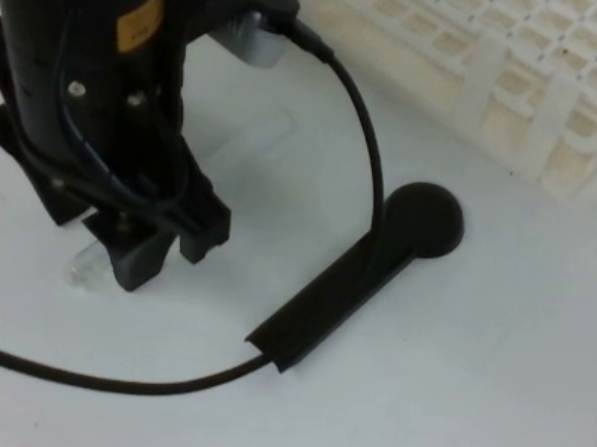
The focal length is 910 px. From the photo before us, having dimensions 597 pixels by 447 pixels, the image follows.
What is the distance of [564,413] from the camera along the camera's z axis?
44.2cm

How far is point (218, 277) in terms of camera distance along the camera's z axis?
466mm

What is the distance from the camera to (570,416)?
44.1cm

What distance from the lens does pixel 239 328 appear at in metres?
0.450

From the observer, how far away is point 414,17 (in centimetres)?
51.1

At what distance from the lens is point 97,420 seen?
0.413 m

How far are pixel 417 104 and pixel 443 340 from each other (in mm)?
155

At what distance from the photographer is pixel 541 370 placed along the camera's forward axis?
0.454 m

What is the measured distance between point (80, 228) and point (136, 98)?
158mm

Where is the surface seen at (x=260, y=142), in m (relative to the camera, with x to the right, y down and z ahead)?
(-0.022, -0.046, 0.522)

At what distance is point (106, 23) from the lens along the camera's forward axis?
0.301m

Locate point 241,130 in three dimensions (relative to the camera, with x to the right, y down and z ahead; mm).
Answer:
(-33, -53, 526)

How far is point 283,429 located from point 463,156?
199mm

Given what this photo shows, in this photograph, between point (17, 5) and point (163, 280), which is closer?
point (17, 5)

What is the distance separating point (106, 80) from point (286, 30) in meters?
0.083

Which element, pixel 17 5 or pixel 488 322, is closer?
pixel 17 5

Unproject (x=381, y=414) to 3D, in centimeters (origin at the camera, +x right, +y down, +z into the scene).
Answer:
(3.9, 9.0, 43.0)

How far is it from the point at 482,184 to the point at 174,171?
8.89 inches

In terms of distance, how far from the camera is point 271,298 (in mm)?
462

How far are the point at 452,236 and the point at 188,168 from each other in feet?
0.590

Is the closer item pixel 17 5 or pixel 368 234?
pixel 17 5
